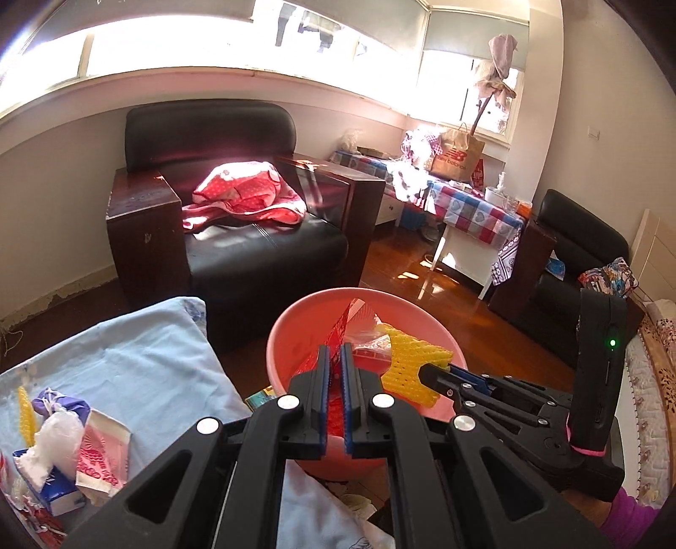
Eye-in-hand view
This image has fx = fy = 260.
Report the depth value at the light blue cloth seen at (x=140, y=359).
About 23.1 centimeters.

Is the red plastic bag seen at (x=358, y=321) further away from the camera than the cluttered table seen at (x=477, y=207)?
no

which one closer to camera, the pink plastic basin seen at (x=292, y=325) or the point at (x=523, y=420)?
Looks like the point at (x=523, y=420).

How far is the red cloth seen at (x=245, y=194) from where the picture was taken?
About 83.7 centimeters from the camera.

Give the depth of the black armchair seen at (x=237, y=237) relative to the camera.
Maybe 72.8 centimeters.

Give me the range from the camera to the point at (x=271, y=335).
Around 25.6 centimeters.

how far away is the point at (x=544, y=274) from the camera in this shot
About 99.6 centimeters from the camera.

